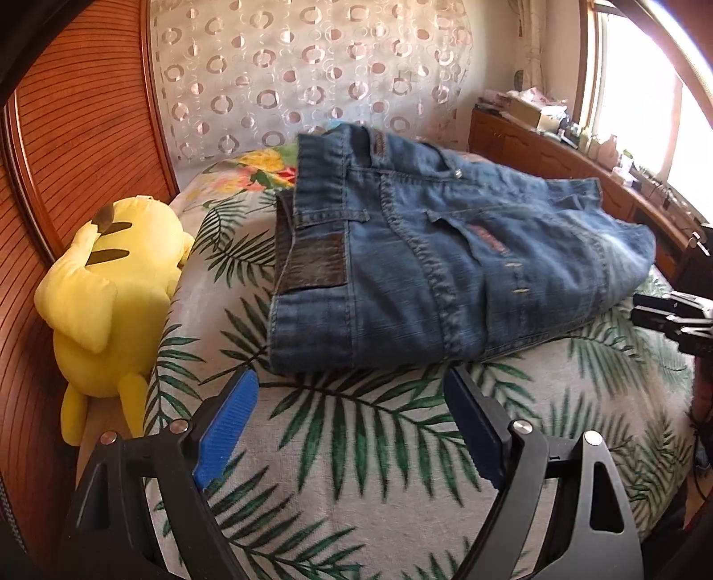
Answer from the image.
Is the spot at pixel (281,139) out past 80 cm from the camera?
Yes.
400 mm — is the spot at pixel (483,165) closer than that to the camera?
Yes.
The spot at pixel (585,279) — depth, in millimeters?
About 155 mm from the camera.
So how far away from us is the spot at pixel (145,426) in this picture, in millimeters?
Looks like 118 mm.
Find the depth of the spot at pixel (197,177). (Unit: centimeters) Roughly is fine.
About 93 cm.
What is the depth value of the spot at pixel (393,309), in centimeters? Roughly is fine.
About 13 cm from the camera.
